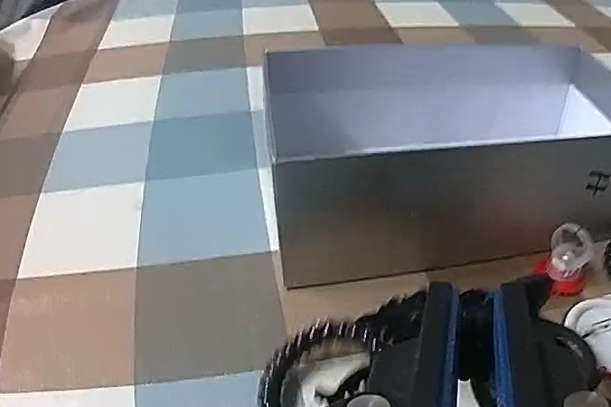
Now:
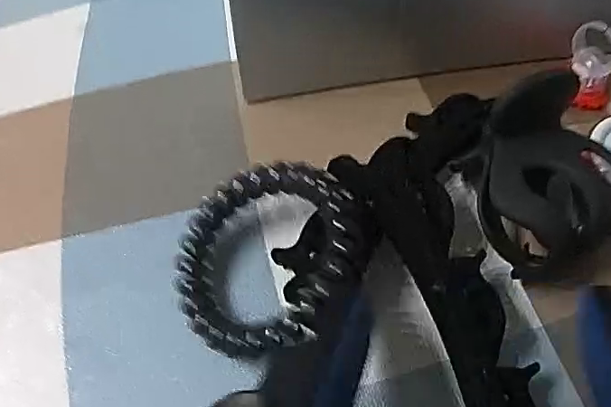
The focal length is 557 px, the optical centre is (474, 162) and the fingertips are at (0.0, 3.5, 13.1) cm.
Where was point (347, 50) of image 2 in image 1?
[369, 250]
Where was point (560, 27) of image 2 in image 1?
[543, 226]
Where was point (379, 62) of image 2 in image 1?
[394, 259]
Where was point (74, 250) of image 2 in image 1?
[145, 395]
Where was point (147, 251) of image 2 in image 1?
[214, 400]
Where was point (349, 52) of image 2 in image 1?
[370, 251]
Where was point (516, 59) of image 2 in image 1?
[507, 254]
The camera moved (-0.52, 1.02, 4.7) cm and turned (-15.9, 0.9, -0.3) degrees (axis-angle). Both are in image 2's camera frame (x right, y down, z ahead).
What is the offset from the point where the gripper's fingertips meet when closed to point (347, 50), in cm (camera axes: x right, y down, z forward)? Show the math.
Same point in image 1: (369, 250)
Lens distortion: too large to triangulate
Depth ≈ 17.3 cm
Right of the camera ≈ -4.1 cm
Down from the camera ≈ -3.6 cm
From the fingertips = (right, down, depth) - fingertips = (-4.1, -3.6, 17.3) - (0.0, 3.5, 13.1) = (-4.1, -7.1, 4.2) cm
Between the fingers? no
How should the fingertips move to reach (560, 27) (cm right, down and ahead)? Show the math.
Same point in image 1: (543, 226)
Lens distortion: too large to triangulate
Depth ≈ 20.1 cm
Right of the camera ≈ 3.2 cm
Down from the camera ≈ -5.0 cm
From the fingertips = (right, down, depth) - fingertips = (3.2, -5.0, 20.1) - (0.0, 3.5, 13.1) = (3.2, -8.5, 7.0) cm
Between the fingers? no
